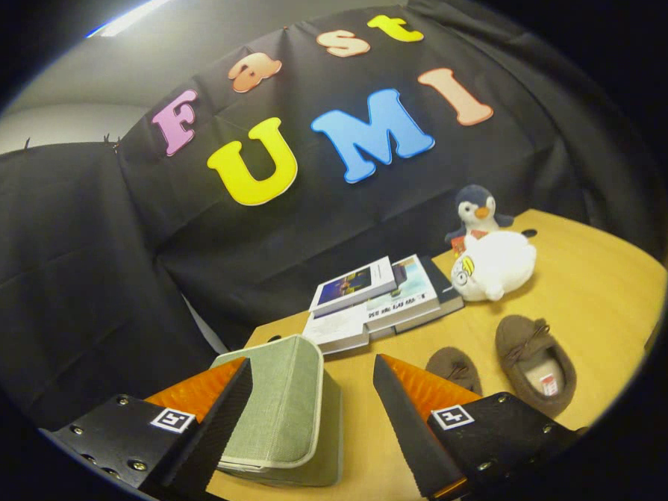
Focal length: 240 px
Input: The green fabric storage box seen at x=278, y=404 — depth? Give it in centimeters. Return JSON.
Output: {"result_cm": 22.4}
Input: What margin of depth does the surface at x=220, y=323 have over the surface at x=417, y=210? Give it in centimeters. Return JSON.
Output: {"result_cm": 24.9}
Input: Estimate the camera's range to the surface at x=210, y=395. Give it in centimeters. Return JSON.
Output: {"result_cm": 8.5}
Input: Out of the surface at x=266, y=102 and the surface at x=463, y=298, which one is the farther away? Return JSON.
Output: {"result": "surface at x=266, y=102"}
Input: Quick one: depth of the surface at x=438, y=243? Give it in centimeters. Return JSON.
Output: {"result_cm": 82.0}
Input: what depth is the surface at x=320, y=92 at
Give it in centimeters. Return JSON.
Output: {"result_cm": 71.8}
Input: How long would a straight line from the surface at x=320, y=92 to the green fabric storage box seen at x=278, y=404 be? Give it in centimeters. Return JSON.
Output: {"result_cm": 99.8}
